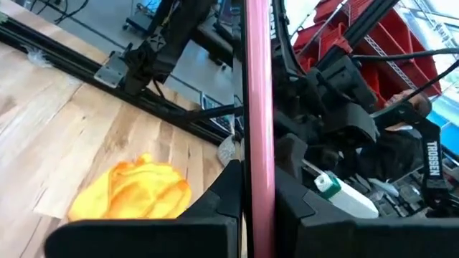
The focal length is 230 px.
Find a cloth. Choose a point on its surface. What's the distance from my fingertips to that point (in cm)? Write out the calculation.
Where the fingertips would meet: pixel (253, 171), depth ~ 11.0 cm
Cloth: pixel (140, 190), depth ~ 34.6 cm
Ahead = object depth - fingertip depth = 34.6 - 11.0 = 23.6 cm
Right of the fingertips ~ -14.5 cm
Down from the fingertips ~ 6.9 cm
Total distance = sqrt(ahead**2 + right**2 + down**2) = sqrt(23.6**2 + (-14.5)**2 + 6.9**2) = 28.5 cm
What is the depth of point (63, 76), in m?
0.49
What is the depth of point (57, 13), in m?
2.04
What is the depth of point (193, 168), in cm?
53.8
